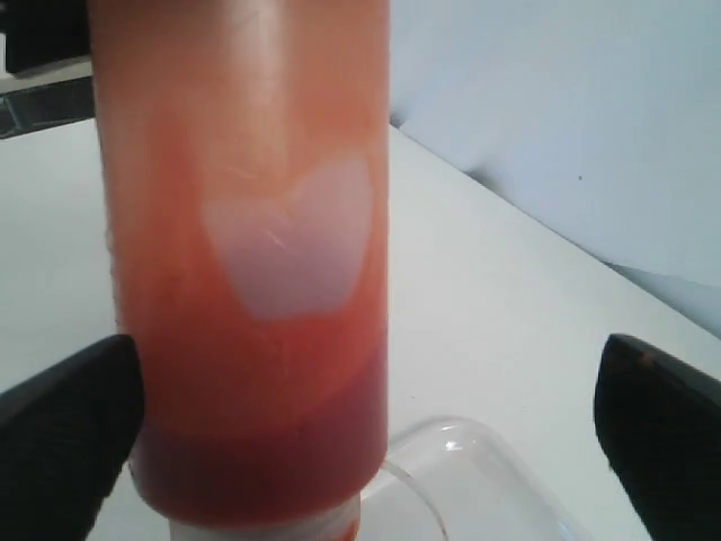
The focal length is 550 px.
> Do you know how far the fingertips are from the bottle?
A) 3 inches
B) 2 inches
A
